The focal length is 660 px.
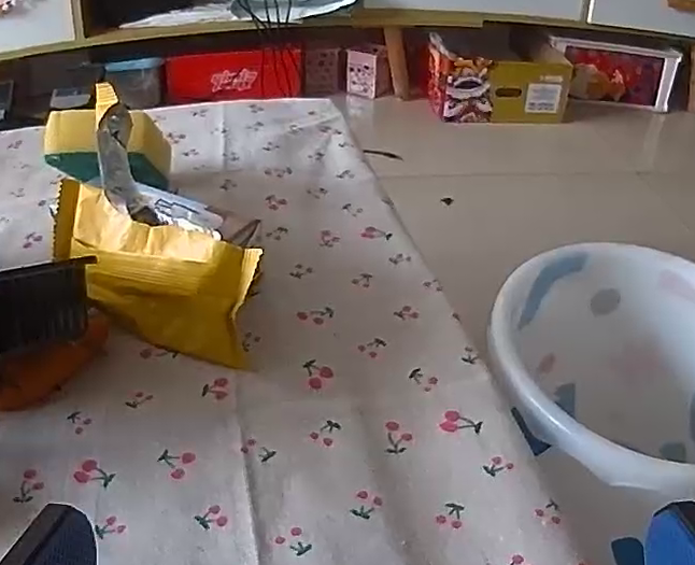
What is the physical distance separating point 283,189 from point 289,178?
0.017 m

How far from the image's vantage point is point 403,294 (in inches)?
13.77

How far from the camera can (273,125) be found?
0.502 metres

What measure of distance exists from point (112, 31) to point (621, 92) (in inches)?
43.67

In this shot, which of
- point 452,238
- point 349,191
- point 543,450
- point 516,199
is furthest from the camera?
point 516,199

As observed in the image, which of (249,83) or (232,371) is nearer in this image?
(232,371)

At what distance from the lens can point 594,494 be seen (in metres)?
0.290

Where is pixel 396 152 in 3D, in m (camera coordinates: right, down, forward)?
(0.086, -0.232, 1.167)

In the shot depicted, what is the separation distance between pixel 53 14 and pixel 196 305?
107.6 centimetres

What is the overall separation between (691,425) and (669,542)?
0.372m

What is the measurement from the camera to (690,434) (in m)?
0.414

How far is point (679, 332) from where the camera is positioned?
1.327 feet

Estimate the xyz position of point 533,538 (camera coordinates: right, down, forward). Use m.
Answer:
(0.070, 0.096, 0.230)

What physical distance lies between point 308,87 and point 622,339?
107.5 centimetres

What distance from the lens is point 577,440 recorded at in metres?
0.278

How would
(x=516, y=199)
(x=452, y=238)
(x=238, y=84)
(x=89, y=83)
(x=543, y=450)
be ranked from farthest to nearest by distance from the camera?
(x=238, y=84) > (x=89, y=83) > (x=516, y=199) > (x=452, y=238) > (x=543, y=450)

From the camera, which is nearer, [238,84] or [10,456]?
[10,456]

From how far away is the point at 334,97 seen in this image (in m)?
1.366

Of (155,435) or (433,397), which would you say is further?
(433,397)

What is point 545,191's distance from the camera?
1.081m

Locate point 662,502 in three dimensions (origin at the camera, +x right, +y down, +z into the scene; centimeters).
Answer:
(14.7, 10.1, 27.3)

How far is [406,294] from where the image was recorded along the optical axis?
1.148 ft

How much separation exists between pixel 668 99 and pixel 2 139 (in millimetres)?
1434
